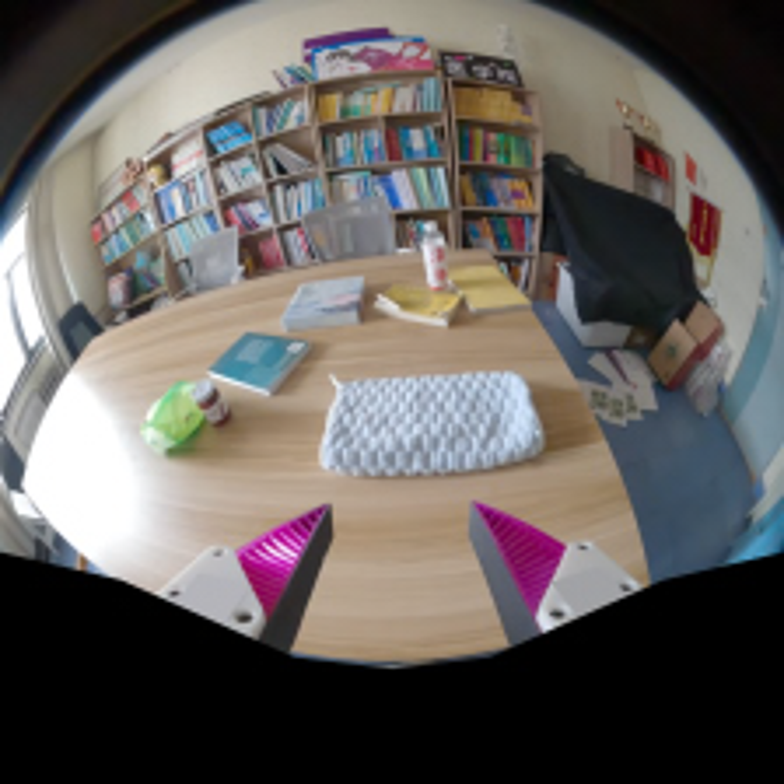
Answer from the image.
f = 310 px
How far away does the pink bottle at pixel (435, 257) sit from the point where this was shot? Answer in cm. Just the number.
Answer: 75.6
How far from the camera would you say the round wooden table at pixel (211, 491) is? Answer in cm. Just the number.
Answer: 46.7
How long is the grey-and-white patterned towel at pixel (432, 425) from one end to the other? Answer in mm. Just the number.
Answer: 345
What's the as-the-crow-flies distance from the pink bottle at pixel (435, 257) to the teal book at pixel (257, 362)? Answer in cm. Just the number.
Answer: 53.1
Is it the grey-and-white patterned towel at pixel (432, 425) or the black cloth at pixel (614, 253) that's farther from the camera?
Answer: black cloth
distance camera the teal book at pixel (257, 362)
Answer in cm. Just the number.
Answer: 69.2
